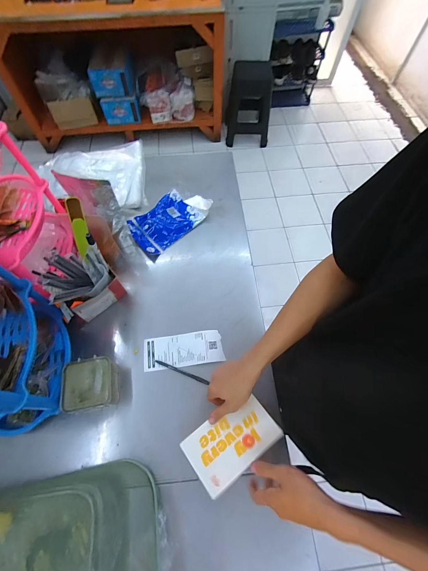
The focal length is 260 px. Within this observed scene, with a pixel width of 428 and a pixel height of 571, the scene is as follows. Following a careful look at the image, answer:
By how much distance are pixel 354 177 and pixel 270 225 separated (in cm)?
89.9

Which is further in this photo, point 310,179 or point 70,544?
point 310,179

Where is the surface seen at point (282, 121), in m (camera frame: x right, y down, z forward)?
(0.642, -1.530, 2.414)

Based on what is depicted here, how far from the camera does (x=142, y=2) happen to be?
1.359 metres

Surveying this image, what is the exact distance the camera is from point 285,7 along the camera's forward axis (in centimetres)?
192.0

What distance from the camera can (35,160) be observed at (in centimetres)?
198.1

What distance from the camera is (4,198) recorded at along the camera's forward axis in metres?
0.583

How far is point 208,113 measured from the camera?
2.037m

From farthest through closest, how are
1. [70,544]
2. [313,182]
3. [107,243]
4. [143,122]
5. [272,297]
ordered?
[313,182]
[143,122]
[272,297]
[107,243]
[70,544]

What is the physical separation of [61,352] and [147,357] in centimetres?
21.0

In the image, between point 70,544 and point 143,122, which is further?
point 143,122

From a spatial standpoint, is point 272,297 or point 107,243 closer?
point 107,243

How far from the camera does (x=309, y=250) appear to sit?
5.955 ft

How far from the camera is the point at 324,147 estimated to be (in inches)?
91.13

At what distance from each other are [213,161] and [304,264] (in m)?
1.058

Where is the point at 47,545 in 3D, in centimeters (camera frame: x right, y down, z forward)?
(-28.9, 45.1, 44.9)

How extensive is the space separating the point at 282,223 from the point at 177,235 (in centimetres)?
132.2

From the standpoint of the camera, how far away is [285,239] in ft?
6.119

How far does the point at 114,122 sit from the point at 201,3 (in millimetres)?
882

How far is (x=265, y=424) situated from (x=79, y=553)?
38.9 cm

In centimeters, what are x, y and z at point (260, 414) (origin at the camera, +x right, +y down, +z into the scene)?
(9.5, 26.2, 52.5)

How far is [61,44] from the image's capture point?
1473mm

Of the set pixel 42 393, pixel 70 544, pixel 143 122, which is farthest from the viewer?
pixel 143 122
